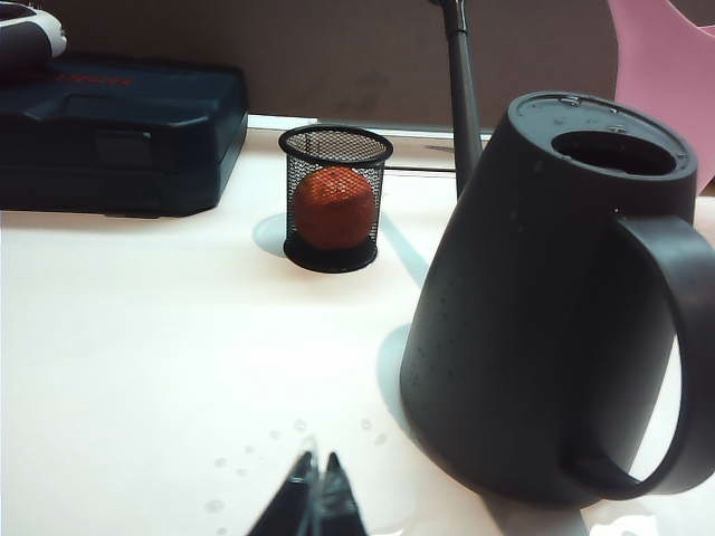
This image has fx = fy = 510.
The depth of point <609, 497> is 21 cm.
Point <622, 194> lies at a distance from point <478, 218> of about 6 cm.
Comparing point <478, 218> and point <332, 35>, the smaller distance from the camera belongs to point <478, 218>.
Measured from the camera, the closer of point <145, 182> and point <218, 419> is point <218, 419>.
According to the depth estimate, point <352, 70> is 70 cm from the camera.
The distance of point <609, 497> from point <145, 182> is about 43 cm.
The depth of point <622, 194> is 19 cm.
